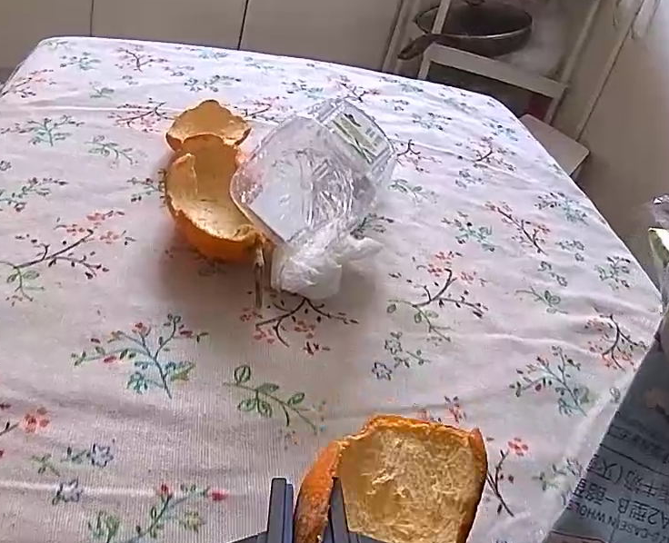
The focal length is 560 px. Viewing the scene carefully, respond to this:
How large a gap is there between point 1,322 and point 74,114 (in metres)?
0.210

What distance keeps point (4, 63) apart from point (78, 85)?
1085 mm

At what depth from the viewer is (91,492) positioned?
0.541 feet

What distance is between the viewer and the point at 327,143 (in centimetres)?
24.0

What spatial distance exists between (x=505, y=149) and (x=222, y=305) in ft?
1.140

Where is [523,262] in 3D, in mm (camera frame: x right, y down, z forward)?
(123, -8, 354)

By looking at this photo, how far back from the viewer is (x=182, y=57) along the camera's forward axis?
0.484 m

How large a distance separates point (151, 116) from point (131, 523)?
30.6 centimetres

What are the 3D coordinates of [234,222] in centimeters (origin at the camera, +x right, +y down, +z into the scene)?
(-4.8, -2.4, 26.9)

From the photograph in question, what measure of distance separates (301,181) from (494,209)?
0.654 ft

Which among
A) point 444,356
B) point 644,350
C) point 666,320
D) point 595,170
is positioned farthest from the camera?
point 595,170

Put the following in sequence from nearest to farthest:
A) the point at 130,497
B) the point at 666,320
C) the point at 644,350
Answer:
1. the point at 666,320
2. the point at 130,497
3. the point at 644,350

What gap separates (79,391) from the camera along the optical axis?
0.196 m

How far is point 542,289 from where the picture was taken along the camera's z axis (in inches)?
13.24

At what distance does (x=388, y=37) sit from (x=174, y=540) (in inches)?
53.87

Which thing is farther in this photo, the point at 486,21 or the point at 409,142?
the point at 486,21

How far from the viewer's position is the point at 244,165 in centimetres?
25.3

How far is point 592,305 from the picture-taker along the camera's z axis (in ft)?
1.107

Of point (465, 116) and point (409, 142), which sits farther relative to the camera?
point (465, 116)

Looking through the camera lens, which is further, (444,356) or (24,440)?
(444,356)

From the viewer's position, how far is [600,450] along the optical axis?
0.433ft

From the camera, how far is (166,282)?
0.843ft

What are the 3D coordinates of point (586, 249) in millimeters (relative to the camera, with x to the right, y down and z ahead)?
(190, -22, 395)
